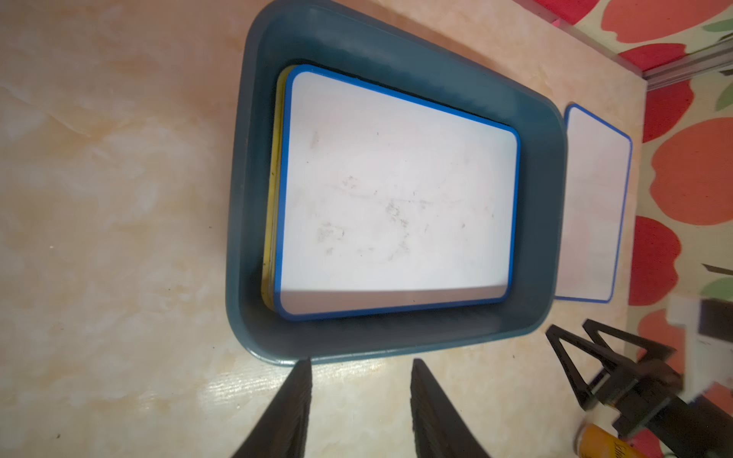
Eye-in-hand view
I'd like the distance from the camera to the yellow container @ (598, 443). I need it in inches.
About 17.2 in.
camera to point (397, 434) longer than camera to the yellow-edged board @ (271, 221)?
Yes.
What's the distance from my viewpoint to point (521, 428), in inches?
About 15.6 in.
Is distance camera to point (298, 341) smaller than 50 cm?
Yes.
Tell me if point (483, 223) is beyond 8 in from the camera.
Yes.
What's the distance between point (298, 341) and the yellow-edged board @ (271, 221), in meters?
About 0.093 m.
